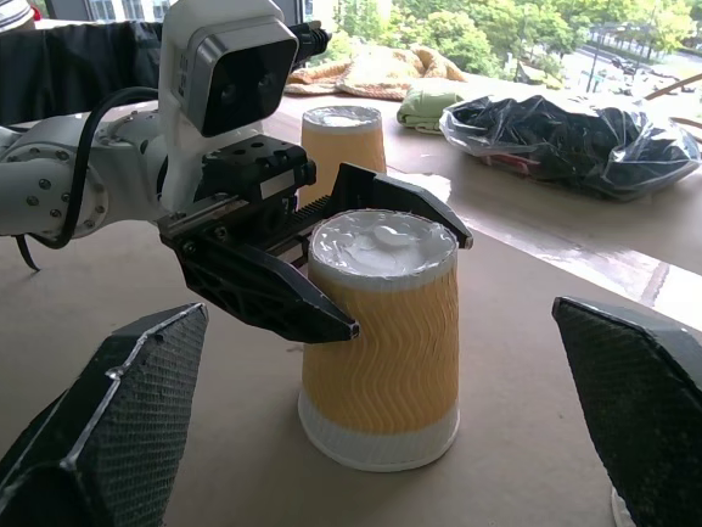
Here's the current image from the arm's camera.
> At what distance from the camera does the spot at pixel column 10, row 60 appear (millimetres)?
846
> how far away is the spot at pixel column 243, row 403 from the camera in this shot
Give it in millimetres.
216
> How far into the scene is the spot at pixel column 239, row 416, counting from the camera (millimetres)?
209
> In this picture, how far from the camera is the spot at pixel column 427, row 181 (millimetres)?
437
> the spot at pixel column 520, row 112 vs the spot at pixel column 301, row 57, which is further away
spot at pixel column 520, row 112
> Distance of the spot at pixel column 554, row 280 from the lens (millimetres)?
300
